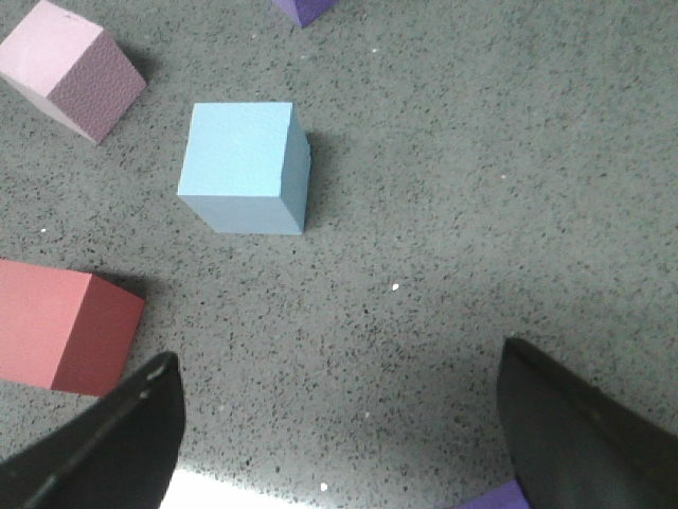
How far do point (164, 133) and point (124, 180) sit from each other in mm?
45

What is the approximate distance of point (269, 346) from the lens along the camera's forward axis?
31.6 centimetres

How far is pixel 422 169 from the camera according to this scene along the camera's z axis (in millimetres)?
343

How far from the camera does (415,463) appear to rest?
0.28 meters

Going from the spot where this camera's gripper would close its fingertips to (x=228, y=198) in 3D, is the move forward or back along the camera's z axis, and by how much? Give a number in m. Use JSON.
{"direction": "forward", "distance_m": 0.173}

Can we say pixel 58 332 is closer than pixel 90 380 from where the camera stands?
Yes

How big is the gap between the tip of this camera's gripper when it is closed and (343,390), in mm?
192

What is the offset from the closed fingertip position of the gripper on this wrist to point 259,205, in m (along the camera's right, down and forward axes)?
(-0.046, -0.053, 0.178)

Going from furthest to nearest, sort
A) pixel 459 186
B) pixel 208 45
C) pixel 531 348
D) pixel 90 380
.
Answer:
pixel 208 45
pixel 459 186
pixel 90 380
pixel 531 348

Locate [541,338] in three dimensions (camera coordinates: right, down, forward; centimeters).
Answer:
(11.6, 5.4, 29.5)

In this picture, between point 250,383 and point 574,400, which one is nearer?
point 574,400

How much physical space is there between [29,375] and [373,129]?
25.0 centimetres

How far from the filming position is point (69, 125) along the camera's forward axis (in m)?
0.39

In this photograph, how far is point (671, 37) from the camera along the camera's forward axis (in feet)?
1.15

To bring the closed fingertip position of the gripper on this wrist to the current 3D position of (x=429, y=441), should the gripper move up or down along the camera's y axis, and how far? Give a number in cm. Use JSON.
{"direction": "down", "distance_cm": 7.6}

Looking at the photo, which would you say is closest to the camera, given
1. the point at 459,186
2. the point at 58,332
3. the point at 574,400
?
the point at 574,400

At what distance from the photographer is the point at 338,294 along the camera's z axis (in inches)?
12.64

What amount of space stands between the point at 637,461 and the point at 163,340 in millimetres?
299

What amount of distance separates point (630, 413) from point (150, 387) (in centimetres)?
8.2

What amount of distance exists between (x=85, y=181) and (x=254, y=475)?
0.773ft

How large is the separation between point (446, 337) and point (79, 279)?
0.675ft

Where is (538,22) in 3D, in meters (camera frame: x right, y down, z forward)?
(0.142, -0.154, 0.369)

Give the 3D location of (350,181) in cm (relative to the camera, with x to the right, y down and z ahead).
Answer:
(1.0, -4.0, 34.7)

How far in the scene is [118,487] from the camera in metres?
0.08

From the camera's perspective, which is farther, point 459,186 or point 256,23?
point 256,23

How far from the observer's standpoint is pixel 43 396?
12.82 inches

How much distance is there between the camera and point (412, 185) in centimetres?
34.0
